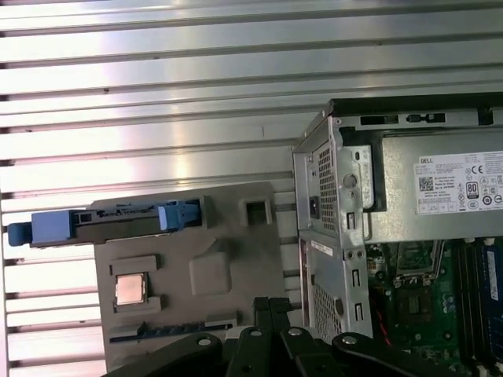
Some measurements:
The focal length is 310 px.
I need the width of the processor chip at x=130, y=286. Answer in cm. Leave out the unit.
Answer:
3.4
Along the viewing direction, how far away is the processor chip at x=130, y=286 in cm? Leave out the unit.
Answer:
35.5
